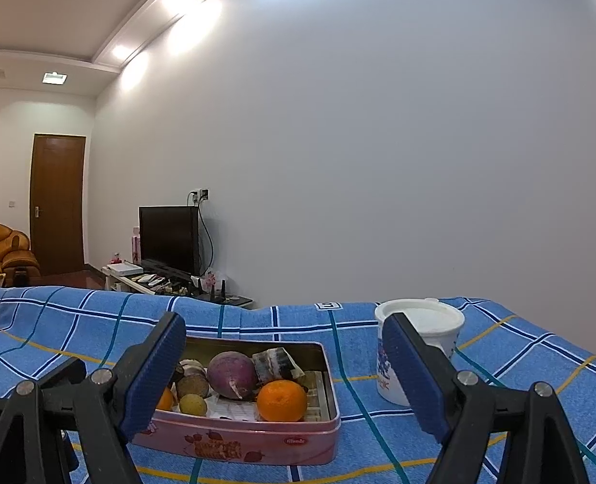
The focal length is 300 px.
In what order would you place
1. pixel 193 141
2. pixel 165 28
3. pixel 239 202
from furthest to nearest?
pixel 165 28 > pixel 193 141 > pixel 239 202

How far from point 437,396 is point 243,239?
5.483 ft

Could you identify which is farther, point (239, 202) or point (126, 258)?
point (126, 258)

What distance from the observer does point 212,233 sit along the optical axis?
1.853m

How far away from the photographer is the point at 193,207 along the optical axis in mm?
1756

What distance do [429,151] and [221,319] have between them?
105.8cm

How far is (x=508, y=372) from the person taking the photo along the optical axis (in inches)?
9.89

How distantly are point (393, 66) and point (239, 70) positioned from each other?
3.347 ft

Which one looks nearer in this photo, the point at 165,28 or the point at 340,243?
the point at 340,243

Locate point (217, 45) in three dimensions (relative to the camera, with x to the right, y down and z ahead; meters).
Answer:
(-0.573, -1.438, 1.765)

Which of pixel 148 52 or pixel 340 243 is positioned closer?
pixel 340 243

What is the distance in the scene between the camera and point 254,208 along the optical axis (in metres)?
1.643

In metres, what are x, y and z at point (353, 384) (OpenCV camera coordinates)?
(0.066, 0.165, 0.312)

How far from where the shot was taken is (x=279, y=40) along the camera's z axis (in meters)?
1.454

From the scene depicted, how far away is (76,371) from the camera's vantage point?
109 mm

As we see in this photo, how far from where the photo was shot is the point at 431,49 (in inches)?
38.98

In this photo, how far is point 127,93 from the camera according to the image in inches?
105.94

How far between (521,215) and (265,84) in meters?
1.469

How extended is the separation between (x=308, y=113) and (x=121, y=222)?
238.2 cm

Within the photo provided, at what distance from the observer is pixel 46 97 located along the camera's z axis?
278.3 cm

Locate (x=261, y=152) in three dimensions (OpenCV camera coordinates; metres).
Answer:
(-0.202, -0.497, 1.592)

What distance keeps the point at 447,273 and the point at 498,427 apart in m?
1.156

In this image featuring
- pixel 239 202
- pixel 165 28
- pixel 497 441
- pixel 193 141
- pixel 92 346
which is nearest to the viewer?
pixel 497 441
